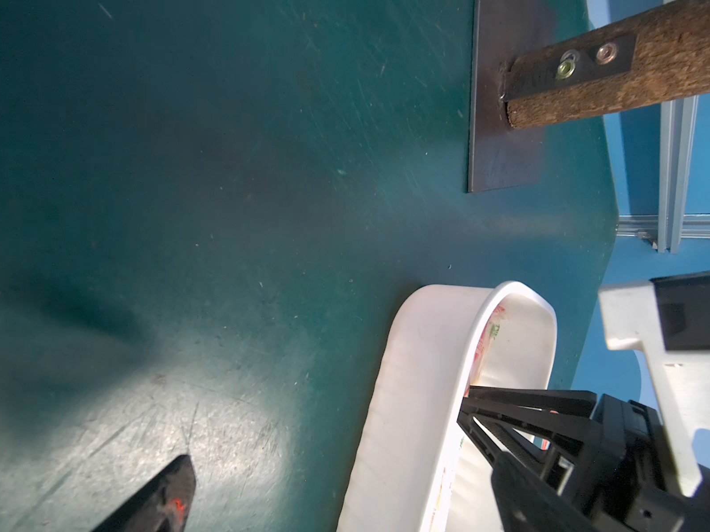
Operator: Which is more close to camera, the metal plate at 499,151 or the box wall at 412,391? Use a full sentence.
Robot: Between the metal plate at 499,151 and the box wall at 412,391, the one more in the foreground is the box wall.
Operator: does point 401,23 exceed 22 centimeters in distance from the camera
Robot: No
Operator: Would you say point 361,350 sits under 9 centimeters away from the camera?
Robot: No
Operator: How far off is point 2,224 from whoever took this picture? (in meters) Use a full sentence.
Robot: Seen from the camera, point 2,224 lies at a depth of 0.082 meters.
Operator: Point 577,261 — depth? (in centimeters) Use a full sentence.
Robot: Point 577,261 appears at a camera distance of 49.0 centimeters.
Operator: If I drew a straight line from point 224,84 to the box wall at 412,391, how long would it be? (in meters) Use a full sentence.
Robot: As the crow flies, point 224,84 to the box wall at 412,391 is 0.165 meters.
